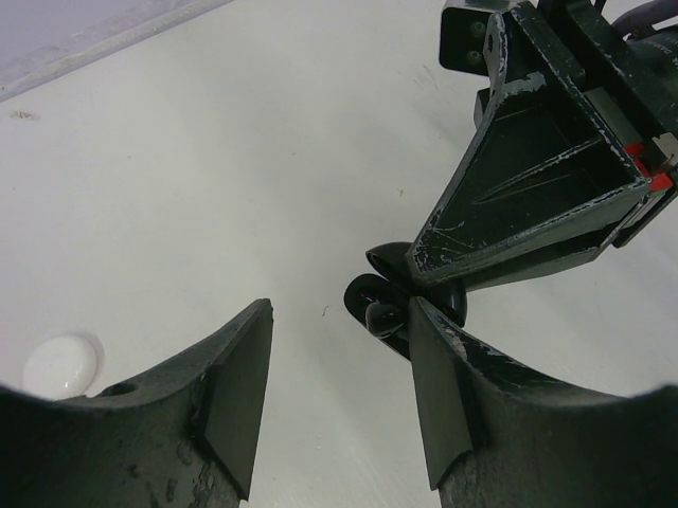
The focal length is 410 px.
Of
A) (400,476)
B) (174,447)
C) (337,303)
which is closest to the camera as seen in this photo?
(174,447)

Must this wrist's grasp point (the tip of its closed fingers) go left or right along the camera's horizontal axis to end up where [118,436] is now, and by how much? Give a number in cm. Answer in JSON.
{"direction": "left", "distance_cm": 2.4}

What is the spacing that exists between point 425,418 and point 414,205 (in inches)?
10.16

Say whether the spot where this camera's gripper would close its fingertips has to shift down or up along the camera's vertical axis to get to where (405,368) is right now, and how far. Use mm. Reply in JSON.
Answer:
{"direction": "down", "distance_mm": 64}

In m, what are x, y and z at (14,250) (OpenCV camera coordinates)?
(-0.289, -0.002, 0.356)

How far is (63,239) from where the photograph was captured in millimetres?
358

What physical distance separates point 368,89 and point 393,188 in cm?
12.4

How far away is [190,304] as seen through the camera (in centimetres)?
32.6

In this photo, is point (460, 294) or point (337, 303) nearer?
point (460, 294)

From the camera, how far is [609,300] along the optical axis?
0.311m

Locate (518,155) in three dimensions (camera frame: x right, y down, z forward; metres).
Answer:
(0.066, -0.037, 0.156)

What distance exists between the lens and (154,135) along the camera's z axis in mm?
405

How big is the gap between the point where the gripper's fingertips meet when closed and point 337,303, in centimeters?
17.3

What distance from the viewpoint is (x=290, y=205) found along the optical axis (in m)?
0.362

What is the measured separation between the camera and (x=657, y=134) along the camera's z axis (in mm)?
136

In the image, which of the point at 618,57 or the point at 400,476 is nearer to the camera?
the point at 618,57

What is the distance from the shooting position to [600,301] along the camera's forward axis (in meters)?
0.312

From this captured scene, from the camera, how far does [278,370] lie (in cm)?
30.1

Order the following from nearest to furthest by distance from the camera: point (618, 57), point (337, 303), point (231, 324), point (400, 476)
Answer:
point (231, 324) < point (618, 57) < point (400, 476) < point (337, 303)

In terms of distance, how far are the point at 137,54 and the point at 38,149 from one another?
5.88 inches

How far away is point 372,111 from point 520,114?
26.1cm

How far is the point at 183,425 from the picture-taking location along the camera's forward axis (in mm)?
65

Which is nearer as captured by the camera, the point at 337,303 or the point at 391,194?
the point at 337,303

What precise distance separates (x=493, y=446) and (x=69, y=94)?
1.730 ft

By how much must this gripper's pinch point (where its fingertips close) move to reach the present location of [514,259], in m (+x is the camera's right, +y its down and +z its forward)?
(0.071, -0.016, 0.017)

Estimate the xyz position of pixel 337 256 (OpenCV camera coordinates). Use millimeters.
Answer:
(-7, 3, 339)

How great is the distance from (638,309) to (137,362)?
1.243 feet
